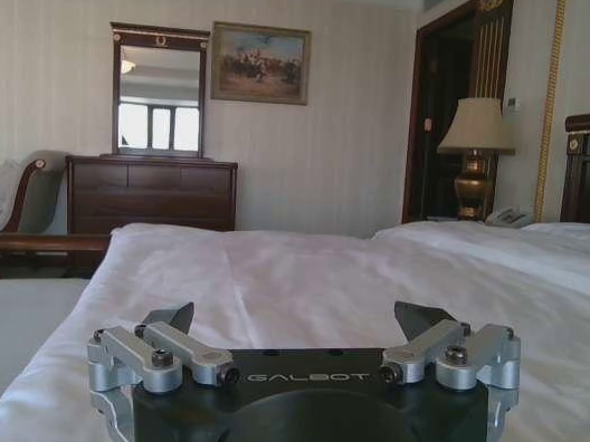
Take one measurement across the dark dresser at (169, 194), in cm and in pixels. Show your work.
Physical size ≈ 111.5 cm
Edges: (68, 194), (235, 194)
Size in pixels = 235 - 68 = 167 px
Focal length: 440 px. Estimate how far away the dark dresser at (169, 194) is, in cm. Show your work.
Depth = focal length × physical size / size in pixels = 440 × 111.5 / 167 = 293.8 cm
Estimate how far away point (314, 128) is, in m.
3.697
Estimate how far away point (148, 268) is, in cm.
104.6
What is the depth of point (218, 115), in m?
3.530
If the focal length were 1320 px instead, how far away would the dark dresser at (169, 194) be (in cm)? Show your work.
Depth = focal length × physical size / size in pixels = 1320 × 111.5 / 167 = 881.3 cm
